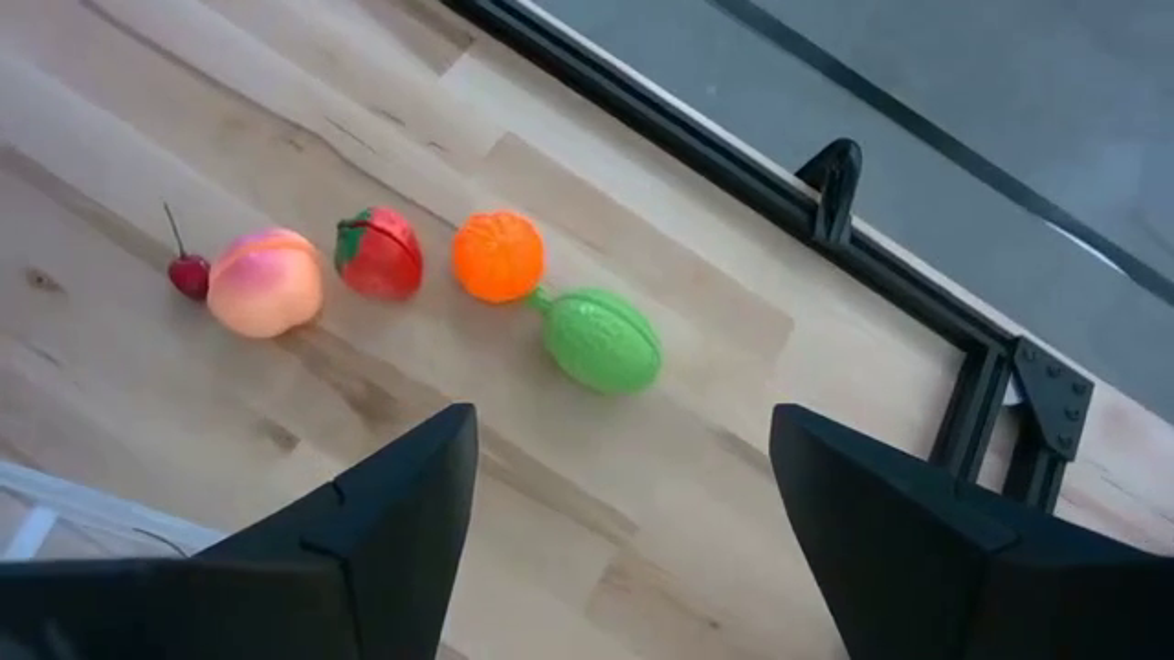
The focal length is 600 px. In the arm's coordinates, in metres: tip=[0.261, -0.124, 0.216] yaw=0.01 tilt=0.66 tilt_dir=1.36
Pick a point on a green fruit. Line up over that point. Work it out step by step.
Green fruit: pixel (600, 340)
Going straight down, the gripper lands at: (535, 478)
Offset right in the image ≈ 0.030 m
Offset up in the image ≈ 0.070 m
Image right, in the arm's axes = (cos(yaw), sin(yaw)) = (cos(0.01), sin(0.01)) = (1.000, 0.010)
Image up, in the arm's axes = (-sin(yaw), cos(yaw)) = (-0.010, 1.000)
Move = offset right × image right + offset up × image up = 0.030 × (1.000, 0.010) + 0.070 × (-0.010, 1.000) = (0.029, 0.070) m
New position = tip + move = (0.261, -0.124) + (0.029, 0.070) = (0.290, -0.054) m
Length of the move = √(0.029² + 0.070²) = 0.076 m
Lined up already (within 0.02 m)? 0.076 ≥ 0.02, so no
